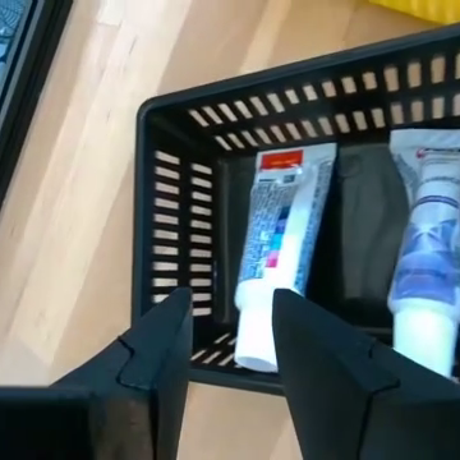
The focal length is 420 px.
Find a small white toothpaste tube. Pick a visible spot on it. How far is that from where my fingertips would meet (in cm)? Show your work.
Where the fingertips would meet: at (231, 306), depth ≈ 11.0 cm
Small white toothpaste tube: at (293, 176), depth ≈ 18.1 cm
Ahead = object depth - fingertip depth = 18.1 - 11.0 = 7.1 cm
Right of the fingertips ≈ 3.4 cm
Down from the fingertips ≈ -4.4 cm
Distance = √(ahead² + right² + down²) = √(7.1² + 3.4² + (-4.4)²) = 9.0 cm
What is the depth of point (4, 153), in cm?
29.1
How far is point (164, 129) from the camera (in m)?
0.180
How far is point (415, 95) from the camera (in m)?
0.146
